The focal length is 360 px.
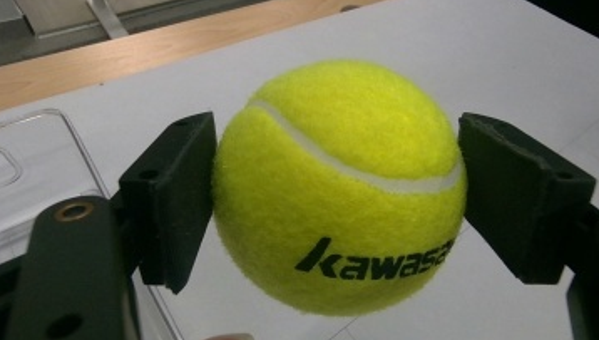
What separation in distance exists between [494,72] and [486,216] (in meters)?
0.394

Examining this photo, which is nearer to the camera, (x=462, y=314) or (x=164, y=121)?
(x=462, y=314)

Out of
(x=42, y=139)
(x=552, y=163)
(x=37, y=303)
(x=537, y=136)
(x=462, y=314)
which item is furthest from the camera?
(x=537, y=136)

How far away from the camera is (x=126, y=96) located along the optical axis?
0.335 metres

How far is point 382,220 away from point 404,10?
49.7 centimetres

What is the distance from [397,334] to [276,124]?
19.6 cm

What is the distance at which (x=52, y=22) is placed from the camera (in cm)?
151.7

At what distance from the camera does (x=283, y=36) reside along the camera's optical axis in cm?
42.3

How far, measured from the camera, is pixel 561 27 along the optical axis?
508 mm

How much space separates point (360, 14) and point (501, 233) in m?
0.448

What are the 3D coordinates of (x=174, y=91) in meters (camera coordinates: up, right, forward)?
(0.074, -0.117, 0.345)

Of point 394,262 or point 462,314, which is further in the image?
point 462,314

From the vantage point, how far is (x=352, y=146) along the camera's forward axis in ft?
0.215

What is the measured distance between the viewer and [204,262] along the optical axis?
238 mm

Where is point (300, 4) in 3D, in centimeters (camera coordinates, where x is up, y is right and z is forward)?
(23.7, 0.2, 51.8)

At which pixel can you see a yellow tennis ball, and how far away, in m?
(338, 186), 0.064 m

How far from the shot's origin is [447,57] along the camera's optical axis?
16.71 inches

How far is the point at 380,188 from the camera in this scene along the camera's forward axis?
6.5 cm

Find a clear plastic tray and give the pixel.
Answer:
(15,170)
